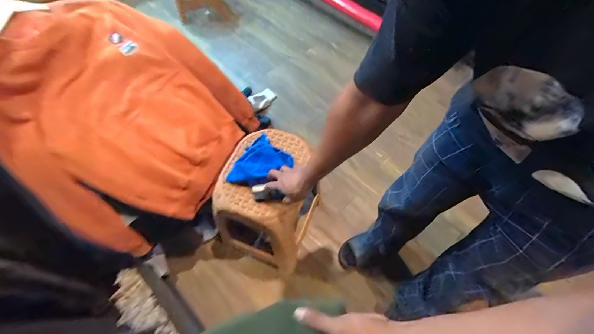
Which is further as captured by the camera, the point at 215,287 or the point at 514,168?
the point at 215,287

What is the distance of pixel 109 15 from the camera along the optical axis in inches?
30.42

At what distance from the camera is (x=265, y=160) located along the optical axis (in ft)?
2.547

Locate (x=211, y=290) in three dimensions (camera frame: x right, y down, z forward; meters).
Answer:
(-0.352, 0.508, 1.066)

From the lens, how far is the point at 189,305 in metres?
1.023

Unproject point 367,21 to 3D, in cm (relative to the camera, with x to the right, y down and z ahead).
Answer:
(50.1, -103.5, 185.2)

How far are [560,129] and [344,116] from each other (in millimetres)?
257

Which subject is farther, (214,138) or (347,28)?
(347,28)

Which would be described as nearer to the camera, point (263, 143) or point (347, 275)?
point (263, 143)

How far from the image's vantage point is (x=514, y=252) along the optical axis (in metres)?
0.554

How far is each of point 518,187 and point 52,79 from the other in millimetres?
1201

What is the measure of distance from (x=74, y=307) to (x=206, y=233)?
18.41 inches

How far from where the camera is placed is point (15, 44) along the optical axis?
0.644m

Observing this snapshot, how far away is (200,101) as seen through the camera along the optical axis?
2.957ft

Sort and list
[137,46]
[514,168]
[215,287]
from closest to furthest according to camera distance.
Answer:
[514,168] < [137,46] < [215,287]

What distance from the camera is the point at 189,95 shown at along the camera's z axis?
2.829ft

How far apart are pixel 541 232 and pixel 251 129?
95.9cm

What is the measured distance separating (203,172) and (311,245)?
59.4cm

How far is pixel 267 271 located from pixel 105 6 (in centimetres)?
107.2

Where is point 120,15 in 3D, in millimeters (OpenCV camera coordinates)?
(-533, -457, 783)

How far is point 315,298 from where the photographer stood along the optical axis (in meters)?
1.078

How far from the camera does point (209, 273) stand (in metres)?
1.079

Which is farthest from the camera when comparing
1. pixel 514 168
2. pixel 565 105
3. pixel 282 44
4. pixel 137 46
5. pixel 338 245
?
pixel 282 44
